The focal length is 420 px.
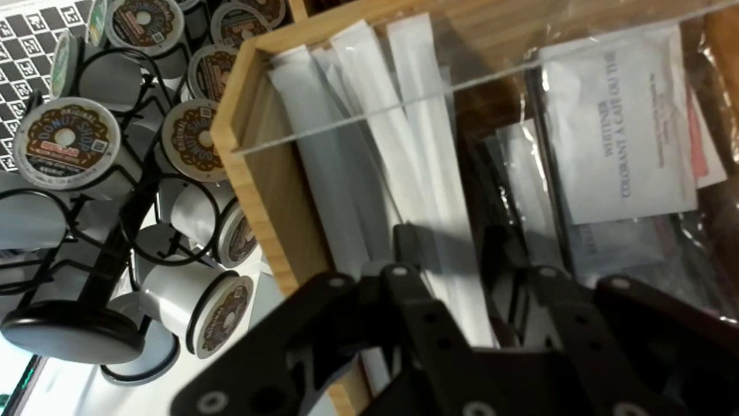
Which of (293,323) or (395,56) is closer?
(293,323)

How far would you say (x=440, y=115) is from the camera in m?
0.148

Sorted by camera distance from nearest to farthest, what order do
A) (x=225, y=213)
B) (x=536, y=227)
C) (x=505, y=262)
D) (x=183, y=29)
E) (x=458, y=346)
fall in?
1. (x=458, y=346)
2. (x=505, y=262)
3. (x=536, y=227)
4. (x=225, y=213)
5. (x=183, y=29)

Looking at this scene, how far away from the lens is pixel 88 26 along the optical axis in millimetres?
329

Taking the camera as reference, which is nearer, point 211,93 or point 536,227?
point 536,227

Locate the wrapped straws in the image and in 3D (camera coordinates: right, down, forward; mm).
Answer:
(417,64), at (16, -50, 146)

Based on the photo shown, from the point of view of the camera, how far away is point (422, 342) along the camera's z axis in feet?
0.291

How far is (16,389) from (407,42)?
917mm

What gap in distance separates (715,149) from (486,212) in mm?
80

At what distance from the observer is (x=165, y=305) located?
0.227 meters

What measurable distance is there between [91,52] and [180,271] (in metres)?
0.160

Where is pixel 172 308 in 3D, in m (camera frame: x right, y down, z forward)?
(-0.106, 0.052, 0.225)

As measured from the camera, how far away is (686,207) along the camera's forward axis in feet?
0.484

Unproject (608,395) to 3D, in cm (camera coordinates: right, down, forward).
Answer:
(4.0, 3.2, 7.3)

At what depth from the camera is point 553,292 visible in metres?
0.117

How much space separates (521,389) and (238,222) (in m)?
0.210

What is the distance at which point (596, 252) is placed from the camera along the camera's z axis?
0.518ft

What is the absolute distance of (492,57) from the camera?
0.503ft
